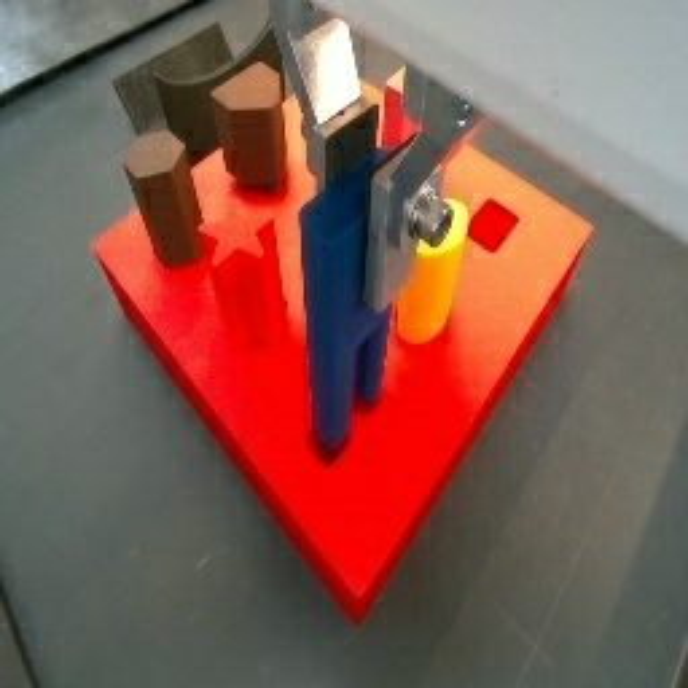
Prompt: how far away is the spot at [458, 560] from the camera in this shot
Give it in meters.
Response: Somewhere near 0.224 meters.

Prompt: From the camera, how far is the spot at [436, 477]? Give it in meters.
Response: Its depth is about 0.195 meters.

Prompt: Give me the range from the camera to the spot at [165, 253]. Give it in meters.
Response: Roughly 0.248 meters from the viewpoint.

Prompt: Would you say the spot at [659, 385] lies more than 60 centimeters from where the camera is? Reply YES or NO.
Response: NO

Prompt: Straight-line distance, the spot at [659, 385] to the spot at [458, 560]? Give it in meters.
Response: Somewhere around 0.166 meters.

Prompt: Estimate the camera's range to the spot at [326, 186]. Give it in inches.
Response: 5.2 inches.

